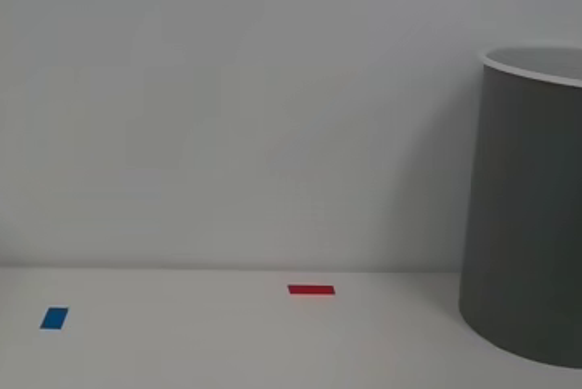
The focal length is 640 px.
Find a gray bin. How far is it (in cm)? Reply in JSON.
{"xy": [545, 225], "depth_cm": 47.4}
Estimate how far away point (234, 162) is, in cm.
61.0
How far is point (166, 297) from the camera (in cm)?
60.8
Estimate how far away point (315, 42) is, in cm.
56.0
